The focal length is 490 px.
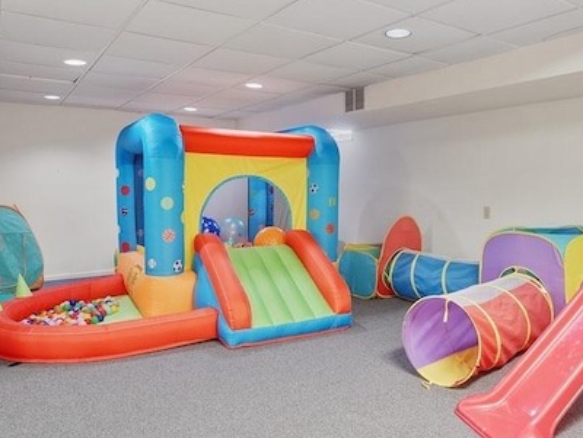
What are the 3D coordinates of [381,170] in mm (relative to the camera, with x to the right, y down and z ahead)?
(1242, -674, 6665)

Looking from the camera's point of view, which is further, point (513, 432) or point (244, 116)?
point (244, 116)

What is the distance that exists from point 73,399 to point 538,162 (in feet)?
14.6

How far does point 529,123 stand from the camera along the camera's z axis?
481 centimetres

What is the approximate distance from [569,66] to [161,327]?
3830 millimetres

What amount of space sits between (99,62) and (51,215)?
3.43 meters

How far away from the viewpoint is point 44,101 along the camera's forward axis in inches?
277

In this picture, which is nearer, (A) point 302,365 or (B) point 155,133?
(A) point 302,365

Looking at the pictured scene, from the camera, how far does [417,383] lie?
11.2 ft

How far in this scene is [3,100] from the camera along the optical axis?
6935 millimetres

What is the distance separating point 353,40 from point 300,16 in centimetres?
64

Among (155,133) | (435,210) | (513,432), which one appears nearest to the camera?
(513,432)

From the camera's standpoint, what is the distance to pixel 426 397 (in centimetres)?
319

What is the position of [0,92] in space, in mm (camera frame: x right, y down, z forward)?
(-3526, -1561, 6404)

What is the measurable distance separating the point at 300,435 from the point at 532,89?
3400mm

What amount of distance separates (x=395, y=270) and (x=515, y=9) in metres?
3.28

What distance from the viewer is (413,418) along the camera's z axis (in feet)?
9.61

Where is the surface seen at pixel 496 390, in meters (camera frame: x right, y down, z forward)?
(1.23, 1.03, 2.92)

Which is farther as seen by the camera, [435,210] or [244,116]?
[244,116]

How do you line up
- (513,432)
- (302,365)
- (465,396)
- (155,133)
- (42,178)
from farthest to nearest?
(42,178) → (155,133) → (302,365) → (465,396) → (513,432)

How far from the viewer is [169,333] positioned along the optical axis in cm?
424

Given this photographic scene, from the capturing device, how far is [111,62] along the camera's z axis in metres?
4.77

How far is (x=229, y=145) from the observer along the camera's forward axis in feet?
16.5
